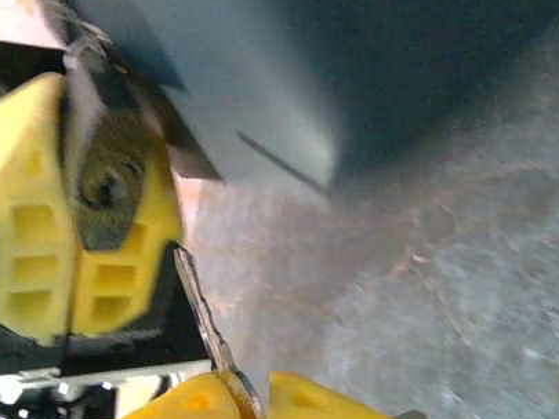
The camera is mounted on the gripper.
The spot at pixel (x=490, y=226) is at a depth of 16.8 cm.
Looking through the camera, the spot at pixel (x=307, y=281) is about 29.8 cm away.
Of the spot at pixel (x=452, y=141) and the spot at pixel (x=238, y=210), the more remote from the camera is the spot at pixel (x=238, y=210).
